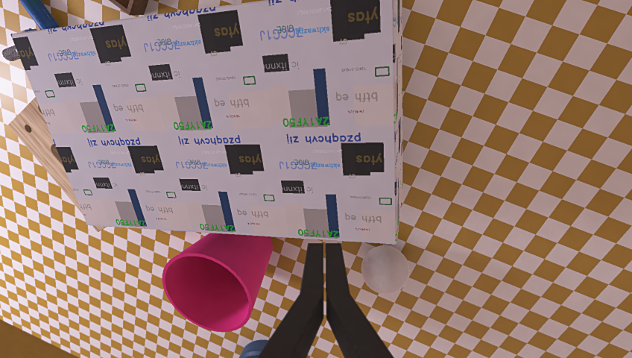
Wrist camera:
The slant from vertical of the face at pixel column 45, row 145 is 90°.
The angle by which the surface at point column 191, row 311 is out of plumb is 9°.
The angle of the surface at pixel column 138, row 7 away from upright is 0°.
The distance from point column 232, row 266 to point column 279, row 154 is 4.8 in.
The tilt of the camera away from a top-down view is 29°.
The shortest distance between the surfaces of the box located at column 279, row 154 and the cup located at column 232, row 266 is 1.1 in.
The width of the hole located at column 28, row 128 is 0.3 in.
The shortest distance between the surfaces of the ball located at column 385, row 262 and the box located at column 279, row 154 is 2.1 in.
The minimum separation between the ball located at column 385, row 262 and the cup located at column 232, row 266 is 3.6 in.
